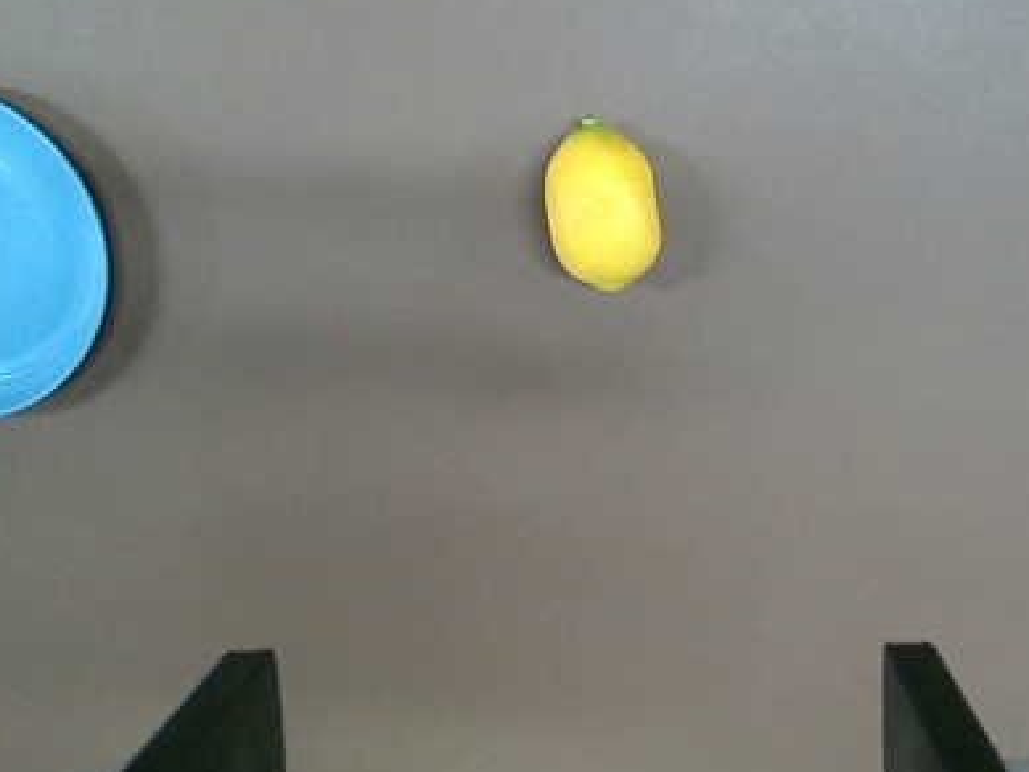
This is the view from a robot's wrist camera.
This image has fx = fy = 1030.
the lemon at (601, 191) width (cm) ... 5.5
